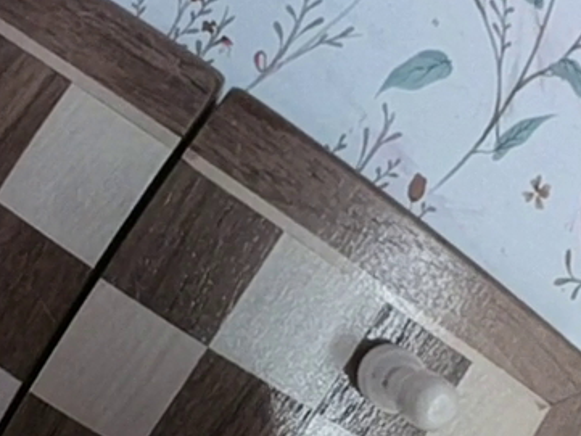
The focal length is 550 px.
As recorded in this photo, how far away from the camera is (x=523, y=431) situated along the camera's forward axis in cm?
13.6

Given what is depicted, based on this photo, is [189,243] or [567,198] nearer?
[189,243]

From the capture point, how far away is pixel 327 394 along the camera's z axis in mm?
123

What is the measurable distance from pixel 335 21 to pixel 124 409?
0.12 meters

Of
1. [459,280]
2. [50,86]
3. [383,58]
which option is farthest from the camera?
[383,58]

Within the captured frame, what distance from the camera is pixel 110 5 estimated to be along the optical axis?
0.11 meters

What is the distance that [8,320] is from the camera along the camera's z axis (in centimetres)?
10.6

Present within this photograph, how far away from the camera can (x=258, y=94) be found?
0.15m

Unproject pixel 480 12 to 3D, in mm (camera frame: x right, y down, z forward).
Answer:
(62, -67, 164)

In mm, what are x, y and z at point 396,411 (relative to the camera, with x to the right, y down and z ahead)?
(25, 44, 118)

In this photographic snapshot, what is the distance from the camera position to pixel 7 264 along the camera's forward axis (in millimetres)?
107

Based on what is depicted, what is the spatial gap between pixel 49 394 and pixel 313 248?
0.222 feet

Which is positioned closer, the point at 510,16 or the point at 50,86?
the point at 50,86

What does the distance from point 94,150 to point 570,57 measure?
0.16 metres

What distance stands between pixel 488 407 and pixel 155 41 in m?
0.12

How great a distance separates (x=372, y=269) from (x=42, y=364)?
0.08 metres

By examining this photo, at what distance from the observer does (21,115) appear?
10.8 centimetres

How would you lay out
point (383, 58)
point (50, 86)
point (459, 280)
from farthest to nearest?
1. point (383, 58)
2. point (459, 280)
3. point (50, 86)

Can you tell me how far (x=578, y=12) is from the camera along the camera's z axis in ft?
0.57

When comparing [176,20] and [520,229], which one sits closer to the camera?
[176,20]

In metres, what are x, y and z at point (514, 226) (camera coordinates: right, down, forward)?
(0.071, 0.002, 0.164)

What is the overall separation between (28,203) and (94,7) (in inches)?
1.82

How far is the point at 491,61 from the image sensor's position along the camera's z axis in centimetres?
16.4
